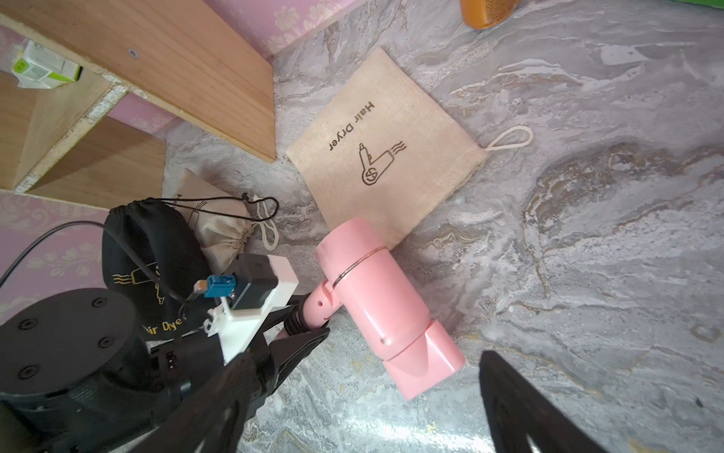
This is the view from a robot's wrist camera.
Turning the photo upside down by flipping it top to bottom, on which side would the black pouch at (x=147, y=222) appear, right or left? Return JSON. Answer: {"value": "left"}
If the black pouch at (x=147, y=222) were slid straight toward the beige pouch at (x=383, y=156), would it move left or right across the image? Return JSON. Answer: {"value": "right"}
